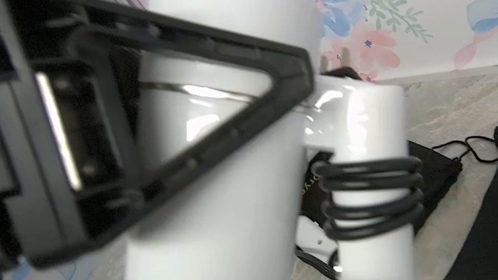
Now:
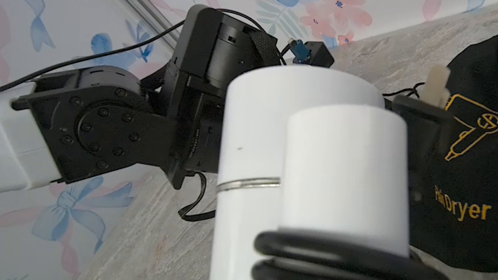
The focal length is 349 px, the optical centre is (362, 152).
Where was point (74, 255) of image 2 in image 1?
out of view
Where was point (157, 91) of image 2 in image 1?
moved
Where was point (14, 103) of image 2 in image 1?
moved
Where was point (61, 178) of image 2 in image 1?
moved
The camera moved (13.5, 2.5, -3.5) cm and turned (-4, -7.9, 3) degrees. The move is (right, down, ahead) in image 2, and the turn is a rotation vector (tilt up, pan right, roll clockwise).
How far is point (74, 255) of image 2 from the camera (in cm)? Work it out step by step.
In image 1: out of view, so can't triangulate
Depth by eye: about 69.3 cm
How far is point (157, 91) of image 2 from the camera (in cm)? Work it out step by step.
In image 1: it moved, so can't triangulate
Depth by eye: about 25.6 cm
